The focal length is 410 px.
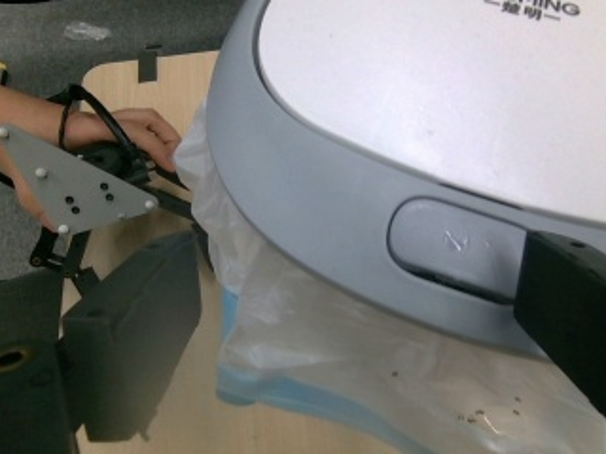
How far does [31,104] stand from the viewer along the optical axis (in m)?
0.30

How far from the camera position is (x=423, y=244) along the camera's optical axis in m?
0.10

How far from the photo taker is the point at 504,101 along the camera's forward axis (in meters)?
0.12

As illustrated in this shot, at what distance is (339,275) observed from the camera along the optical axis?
10.6 centimetres

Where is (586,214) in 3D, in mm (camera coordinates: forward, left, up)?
(105, -75, 3)

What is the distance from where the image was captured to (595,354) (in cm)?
6.5

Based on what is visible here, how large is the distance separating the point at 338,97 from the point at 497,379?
0.10 meters

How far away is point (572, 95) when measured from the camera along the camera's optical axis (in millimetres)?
122

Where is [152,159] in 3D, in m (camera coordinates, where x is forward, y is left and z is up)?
(0.313, 0.112, 0.050)

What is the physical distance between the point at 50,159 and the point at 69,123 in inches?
2.32

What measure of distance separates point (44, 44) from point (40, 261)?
1.40 metres

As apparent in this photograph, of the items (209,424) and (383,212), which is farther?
(209,424)

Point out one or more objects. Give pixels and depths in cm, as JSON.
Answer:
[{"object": "plastic bag", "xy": [338, 341], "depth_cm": 14.0}, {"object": "grey push button", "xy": [461, 248], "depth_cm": 10.4}]

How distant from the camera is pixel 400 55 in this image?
0.425 feet

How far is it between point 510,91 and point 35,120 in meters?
0.31

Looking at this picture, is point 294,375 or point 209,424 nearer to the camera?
point 294,375

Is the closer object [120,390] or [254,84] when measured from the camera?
[120,390]

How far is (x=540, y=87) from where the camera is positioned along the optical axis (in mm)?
123
